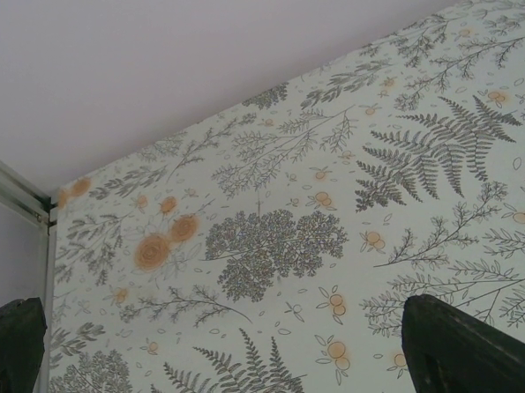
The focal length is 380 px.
Question: How far away does the floral cloth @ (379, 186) sit from the point where this was shot (cm)? Format: JSON
Answer: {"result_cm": 33.8}

Question: How much do the fingers need to go left or right to get in line with the floral cloth (cm)? Format: JSON Use signs: + is left.
Answer: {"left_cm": -14.2}

